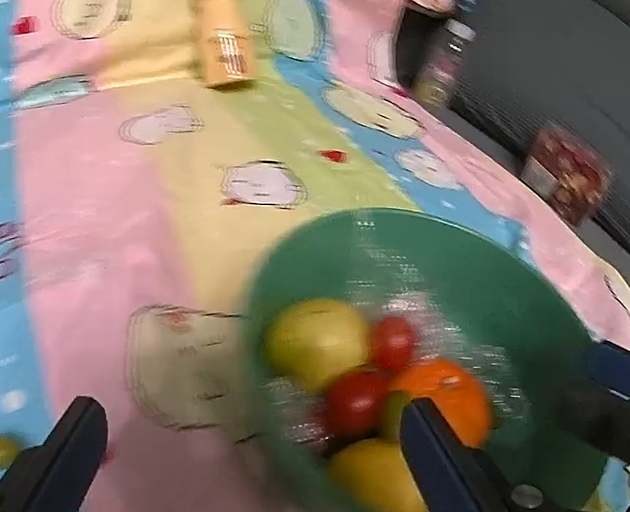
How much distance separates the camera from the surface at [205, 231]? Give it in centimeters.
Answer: roughly 33.4cm
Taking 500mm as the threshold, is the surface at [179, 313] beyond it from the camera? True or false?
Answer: false
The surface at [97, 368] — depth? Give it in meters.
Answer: roughly 0.220m
